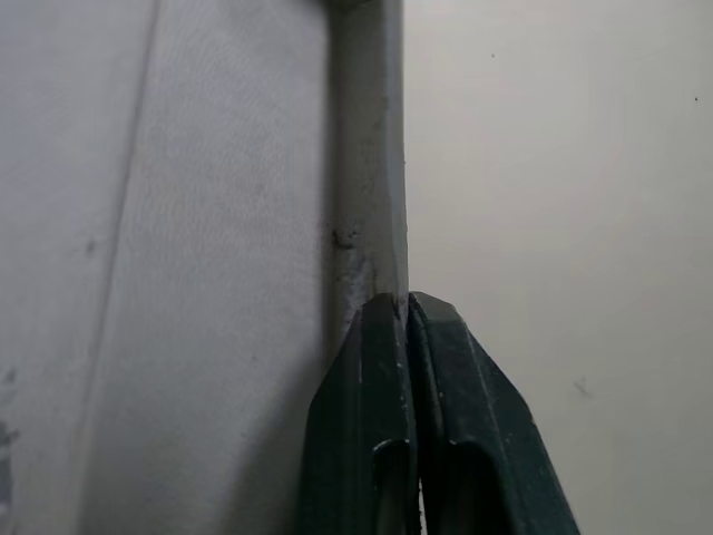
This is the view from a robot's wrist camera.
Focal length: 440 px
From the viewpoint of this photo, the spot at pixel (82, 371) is 7.4 cm away.
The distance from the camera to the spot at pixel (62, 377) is 7.2 cm.
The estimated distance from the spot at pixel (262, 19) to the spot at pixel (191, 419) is 9.8 cm.
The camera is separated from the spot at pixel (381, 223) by 9.8 cm.
